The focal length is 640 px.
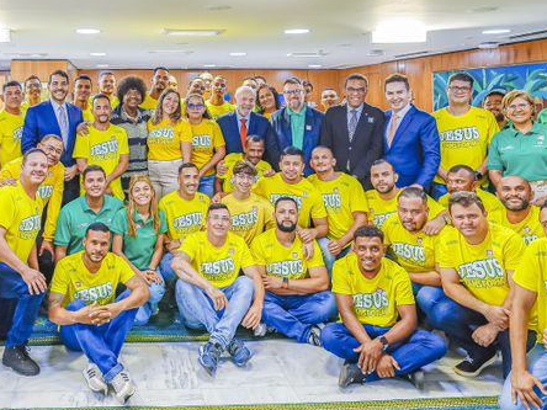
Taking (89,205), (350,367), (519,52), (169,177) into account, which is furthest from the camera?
(519,52)

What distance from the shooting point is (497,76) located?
9.94 m

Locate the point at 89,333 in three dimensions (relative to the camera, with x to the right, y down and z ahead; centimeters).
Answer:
(-96, 67, 329)

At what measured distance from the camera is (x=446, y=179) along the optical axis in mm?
4589

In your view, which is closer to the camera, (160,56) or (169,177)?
(169,177)

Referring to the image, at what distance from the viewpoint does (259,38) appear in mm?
8030

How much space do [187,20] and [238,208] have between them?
2.60m

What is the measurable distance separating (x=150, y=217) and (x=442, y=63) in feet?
26.5

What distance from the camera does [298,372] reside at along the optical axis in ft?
11.7

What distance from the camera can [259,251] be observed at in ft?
13.8

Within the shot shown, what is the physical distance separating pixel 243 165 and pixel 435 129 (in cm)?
139

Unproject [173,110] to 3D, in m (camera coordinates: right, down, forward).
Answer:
(-0.77, -0.73, 4.90)

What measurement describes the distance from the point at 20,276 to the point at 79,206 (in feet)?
2.01

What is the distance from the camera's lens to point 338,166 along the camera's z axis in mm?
4931

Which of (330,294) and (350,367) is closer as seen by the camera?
(350,367)

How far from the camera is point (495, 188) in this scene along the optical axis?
4.61m

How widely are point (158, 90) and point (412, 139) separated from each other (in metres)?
2.28

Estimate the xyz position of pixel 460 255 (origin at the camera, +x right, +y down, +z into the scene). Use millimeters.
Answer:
(1030, 281, 3599)

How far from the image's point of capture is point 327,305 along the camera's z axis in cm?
413

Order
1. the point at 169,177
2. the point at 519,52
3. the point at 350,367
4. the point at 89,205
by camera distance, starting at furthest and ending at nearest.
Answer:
the point at 519,52, the point at 169,177, the point at 89,205, the point at 350,367

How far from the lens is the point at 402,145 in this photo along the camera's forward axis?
4.69 m

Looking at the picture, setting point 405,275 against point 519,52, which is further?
point 519,52

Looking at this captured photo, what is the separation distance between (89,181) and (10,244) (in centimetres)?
61
